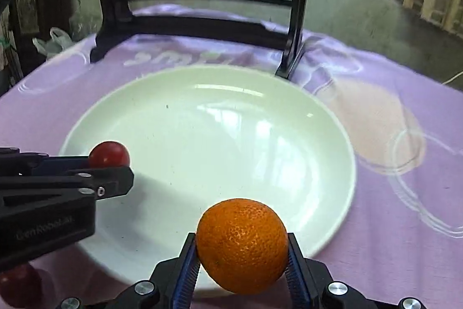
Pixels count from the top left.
Prompt: If a tool must reach the large round orange mandarin at (241, 236) from the side not facing the red cherry tomato at (108, 153), is that right or left, from the camera's view?
Response: right

Prompt: If this photo were rotated 90 degrees clockwise, would the large round orange mandarin at (241, 236) be below or above the red cherry tomato at (108, 153)?
Response: below

Prompt: Would an on-camera flash light the red cherry tomato at (108, 153) less strongly than the large round orange mandarin at (241, 236)?
Response: yes

